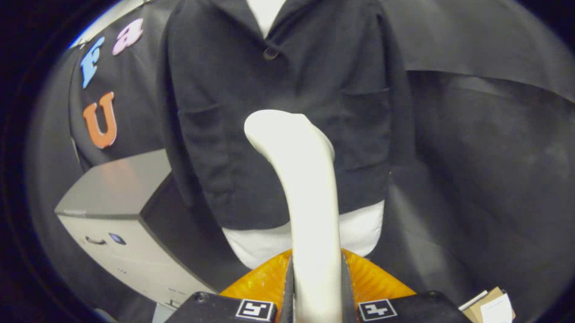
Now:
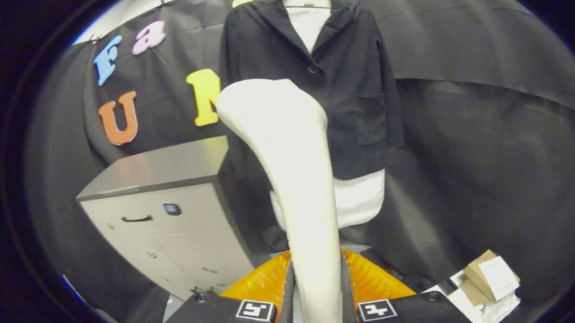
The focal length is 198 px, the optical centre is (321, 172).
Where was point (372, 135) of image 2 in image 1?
[369, 154]
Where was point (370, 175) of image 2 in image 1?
[364, 209]
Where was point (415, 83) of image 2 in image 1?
[434, 78]
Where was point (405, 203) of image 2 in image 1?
[412, 222]
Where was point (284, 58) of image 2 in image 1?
[227, 41]
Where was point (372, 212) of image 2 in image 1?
[367, 249]
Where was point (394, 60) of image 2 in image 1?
[405, 46]
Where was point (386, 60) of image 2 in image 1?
[392, 41]
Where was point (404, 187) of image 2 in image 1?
[411, 206]
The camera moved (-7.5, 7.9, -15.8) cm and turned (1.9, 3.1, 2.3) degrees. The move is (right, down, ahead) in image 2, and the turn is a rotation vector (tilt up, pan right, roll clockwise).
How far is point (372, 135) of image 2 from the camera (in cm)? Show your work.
In image 1: (369, 154)
Lens distortion: too large to triangulate
Depth ≈ 49.0 cm
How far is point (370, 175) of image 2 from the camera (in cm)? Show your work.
In image 1: (364, 209)
Lens distortion: too large to triangulate
Depth ≈ 52.4 cm
